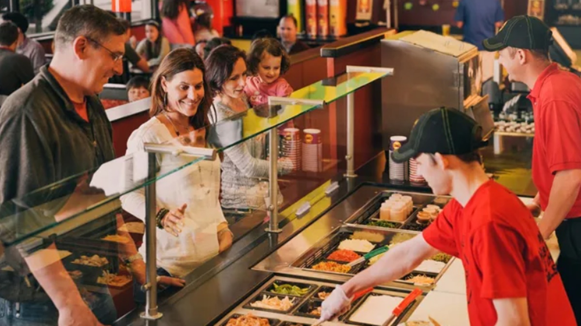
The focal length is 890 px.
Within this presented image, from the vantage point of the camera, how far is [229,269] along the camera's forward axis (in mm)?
3477

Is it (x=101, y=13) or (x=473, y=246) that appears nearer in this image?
(x=473, y=246)

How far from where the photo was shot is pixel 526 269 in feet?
7.66

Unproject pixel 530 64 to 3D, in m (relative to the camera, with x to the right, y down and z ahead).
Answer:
(1.01, -0.42, 3.74)

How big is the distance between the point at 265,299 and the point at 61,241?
98 centimetres

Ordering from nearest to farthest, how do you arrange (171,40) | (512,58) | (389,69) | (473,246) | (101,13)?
(473,246) → (101,13) → (512,58) → (389,69) → (171,40)

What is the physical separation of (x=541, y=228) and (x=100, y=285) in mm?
1730

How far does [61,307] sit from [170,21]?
7.83 metres

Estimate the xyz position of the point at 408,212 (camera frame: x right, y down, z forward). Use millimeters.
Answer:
(588, 249, 4426)

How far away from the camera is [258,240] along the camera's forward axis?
3.81 meters

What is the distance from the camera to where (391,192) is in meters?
4.71

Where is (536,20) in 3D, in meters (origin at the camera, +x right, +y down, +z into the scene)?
(1.04, -0.60, 3.75)

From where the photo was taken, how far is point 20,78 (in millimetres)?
7457

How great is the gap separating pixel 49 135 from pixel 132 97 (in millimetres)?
4306

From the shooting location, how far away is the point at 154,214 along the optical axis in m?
2.89

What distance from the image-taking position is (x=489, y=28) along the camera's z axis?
10094 mm

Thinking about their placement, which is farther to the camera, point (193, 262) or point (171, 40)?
point (171, 40)

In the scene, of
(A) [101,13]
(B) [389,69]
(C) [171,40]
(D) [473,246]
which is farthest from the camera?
(C) [171,40]

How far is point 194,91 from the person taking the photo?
355 centimetres

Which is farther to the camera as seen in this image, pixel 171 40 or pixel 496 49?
pixel 171 40

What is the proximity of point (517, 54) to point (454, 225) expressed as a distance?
1.43 meters

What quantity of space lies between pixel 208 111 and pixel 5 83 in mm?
4127

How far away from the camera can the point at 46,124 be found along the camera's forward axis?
2846mm
